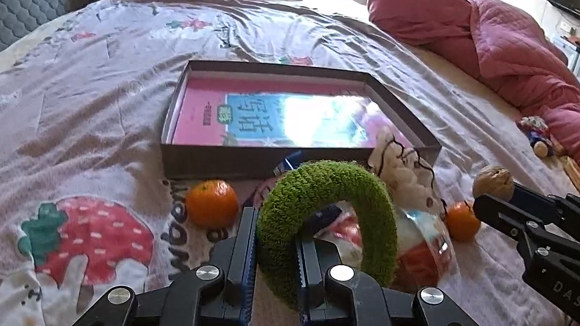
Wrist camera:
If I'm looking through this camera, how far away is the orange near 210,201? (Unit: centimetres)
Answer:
20.6 cm
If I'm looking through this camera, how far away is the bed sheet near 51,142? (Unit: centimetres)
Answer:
25.5 cm
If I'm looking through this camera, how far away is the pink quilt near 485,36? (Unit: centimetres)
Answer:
69.2 cm
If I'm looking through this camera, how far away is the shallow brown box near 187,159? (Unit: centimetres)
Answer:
25.1 cm
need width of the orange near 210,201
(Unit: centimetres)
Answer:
3.9 cm
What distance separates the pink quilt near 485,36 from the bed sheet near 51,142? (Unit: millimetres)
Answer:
1053 mm
